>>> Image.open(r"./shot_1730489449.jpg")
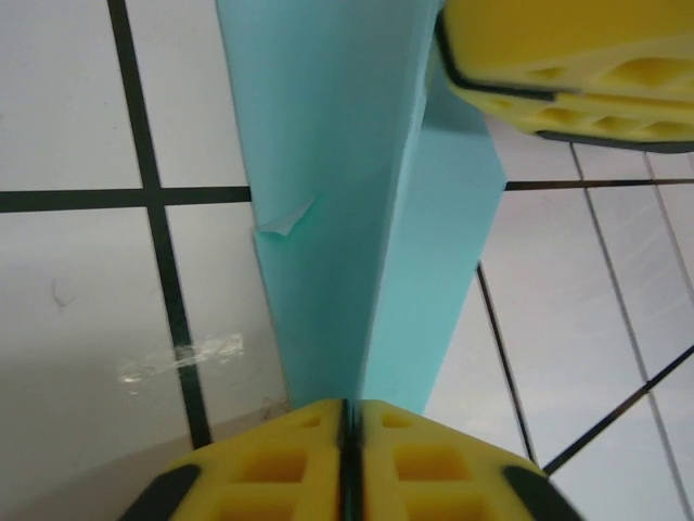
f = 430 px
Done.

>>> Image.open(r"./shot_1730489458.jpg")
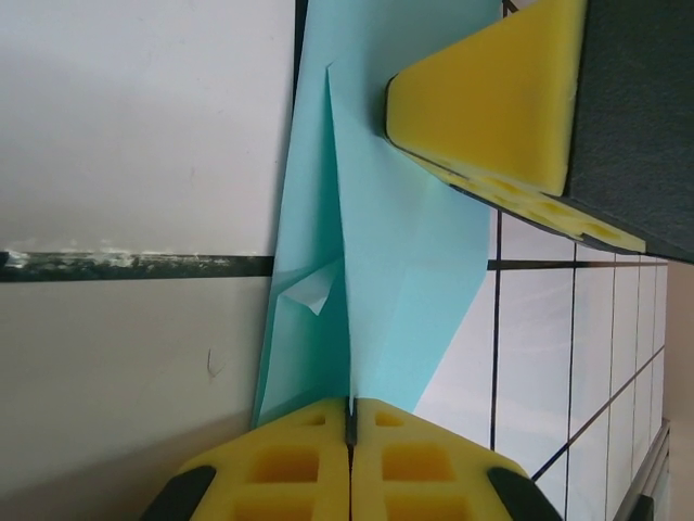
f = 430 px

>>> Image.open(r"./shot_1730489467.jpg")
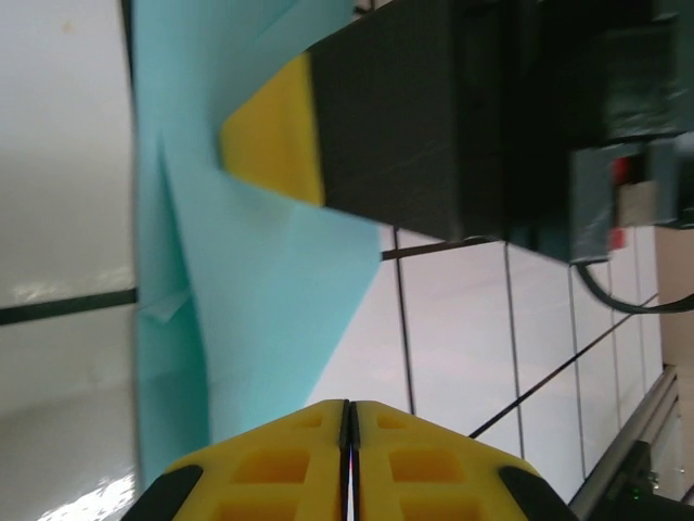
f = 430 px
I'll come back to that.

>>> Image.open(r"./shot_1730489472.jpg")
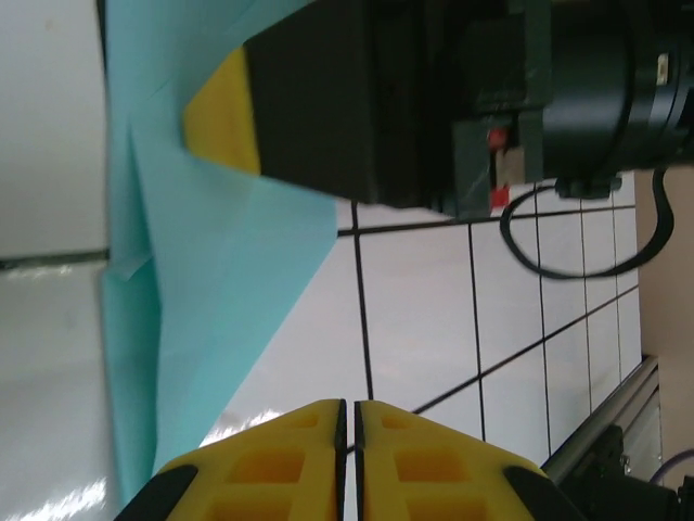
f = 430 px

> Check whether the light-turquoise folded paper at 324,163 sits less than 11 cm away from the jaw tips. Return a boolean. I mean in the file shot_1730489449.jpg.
true
